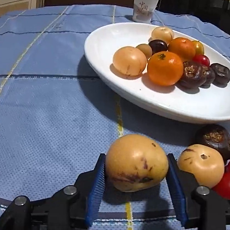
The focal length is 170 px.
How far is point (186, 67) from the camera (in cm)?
21.3
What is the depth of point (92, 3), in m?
1.007
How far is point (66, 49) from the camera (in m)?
0.251
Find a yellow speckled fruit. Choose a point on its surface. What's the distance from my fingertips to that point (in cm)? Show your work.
Where the fingertips would meet: pixel (135, 161), depth ≈ 13.1 cm
Yellow speckled fruit: pixel (136, 162), depth ≈ 9.5 cm
Ahead = object depth − fingertip depth = 9.5 − 13.1 = -3.6 cm
Right of the fingertips ≈ 0.1 cm
Down from the fingertips ≈ -0.9 cm
Distance = √(ahead² + right² + down²) = √((-3.6)² + 0.1² + (-0.9)²) = 3.7 cm
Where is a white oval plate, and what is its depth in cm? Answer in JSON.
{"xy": [207, 108], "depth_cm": 20.3}
